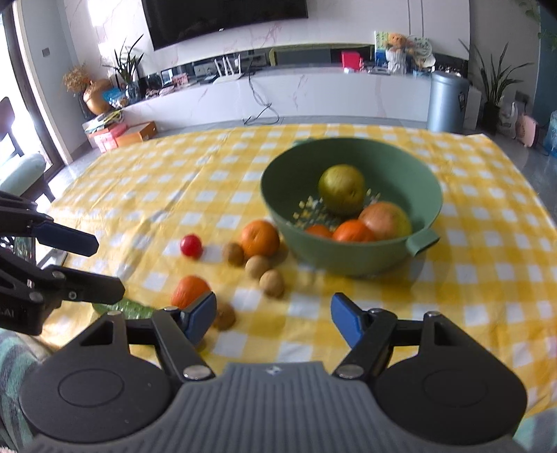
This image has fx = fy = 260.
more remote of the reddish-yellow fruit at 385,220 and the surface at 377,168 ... the surface at 377,168
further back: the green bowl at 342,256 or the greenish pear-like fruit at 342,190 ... the greenish pear-like fruit
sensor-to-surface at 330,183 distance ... 30 cm
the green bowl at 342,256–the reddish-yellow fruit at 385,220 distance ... 7 cm
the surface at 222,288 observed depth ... 28 cm
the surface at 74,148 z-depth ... 209 cm
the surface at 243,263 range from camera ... 30 cm
